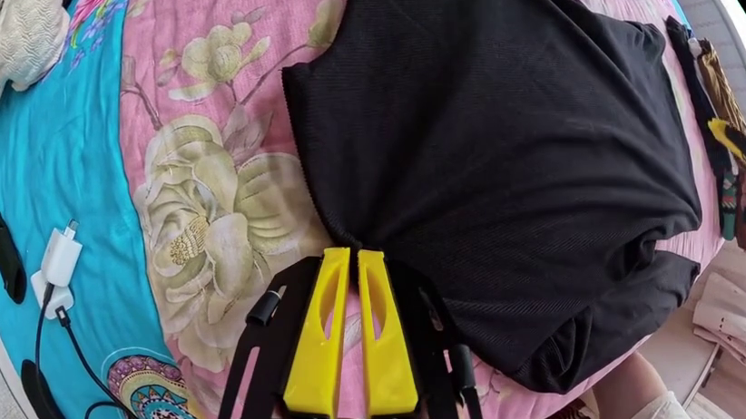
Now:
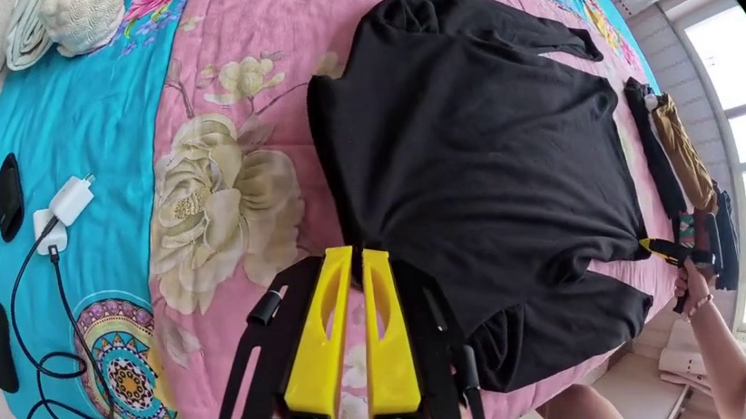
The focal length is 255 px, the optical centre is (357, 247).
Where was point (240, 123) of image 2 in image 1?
[223, 121]
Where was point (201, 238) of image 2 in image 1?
[212, 285]
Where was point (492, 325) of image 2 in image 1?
[560, 336]
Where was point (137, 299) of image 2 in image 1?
[159, 356]
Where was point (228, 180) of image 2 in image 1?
[225, 204]
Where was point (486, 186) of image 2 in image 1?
[560, 166]
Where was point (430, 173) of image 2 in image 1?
[495, 157]
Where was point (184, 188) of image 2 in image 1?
[174, 222]
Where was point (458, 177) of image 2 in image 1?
[529, 157]
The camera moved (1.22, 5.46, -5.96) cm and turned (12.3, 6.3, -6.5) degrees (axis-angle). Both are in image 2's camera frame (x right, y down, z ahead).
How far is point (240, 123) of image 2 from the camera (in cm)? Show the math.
In image 1: (223, 121)
Lens distortion: too large to triangulate
Estimated depth ≈ 21.6 cm
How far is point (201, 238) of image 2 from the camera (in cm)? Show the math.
In image 1: (212, 285)
Lens distortion: too large to triangulate
Estimated depth ≈ 20.0 cm
